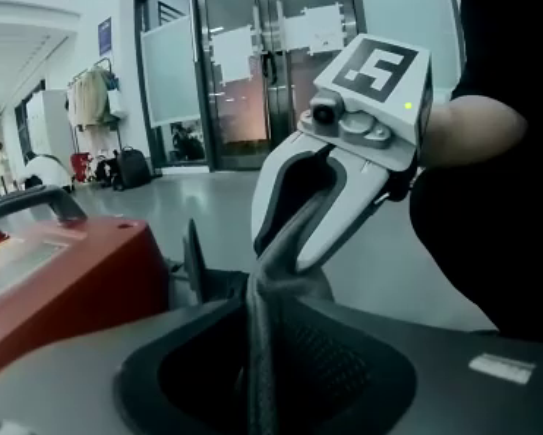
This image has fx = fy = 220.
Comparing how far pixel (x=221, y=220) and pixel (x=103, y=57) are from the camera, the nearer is pixel (x=221, y=220).
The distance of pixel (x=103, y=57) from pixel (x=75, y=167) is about 1.29 m.
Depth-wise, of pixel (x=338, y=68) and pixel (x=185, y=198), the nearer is pixel (x=338, y=68).
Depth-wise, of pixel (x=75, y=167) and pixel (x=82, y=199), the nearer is pixel (x=82, y=199).
